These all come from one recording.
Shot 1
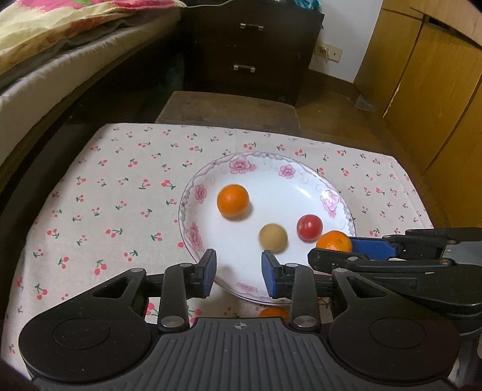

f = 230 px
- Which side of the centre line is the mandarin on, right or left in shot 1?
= right
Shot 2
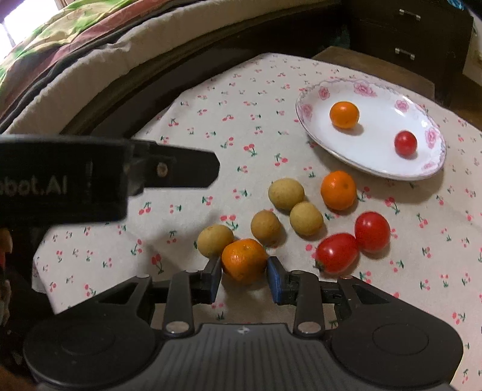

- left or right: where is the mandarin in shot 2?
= right
